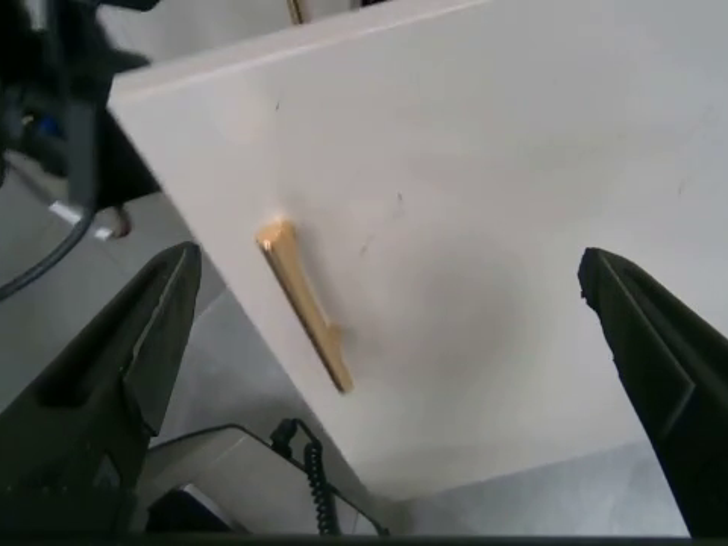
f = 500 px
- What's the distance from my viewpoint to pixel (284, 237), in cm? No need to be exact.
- 20 centimetres.
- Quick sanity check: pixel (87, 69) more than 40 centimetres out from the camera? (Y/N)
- N.
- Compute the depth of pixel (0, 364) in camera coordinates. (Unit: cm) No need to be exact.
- 76 centimetres.
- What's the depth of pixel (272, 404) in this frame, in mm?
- 920 millimetres.
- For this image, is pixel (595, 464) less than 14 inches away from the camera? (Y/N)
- N.
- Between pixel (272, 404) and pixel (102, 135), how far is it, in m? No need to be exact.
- 0.76 metres.
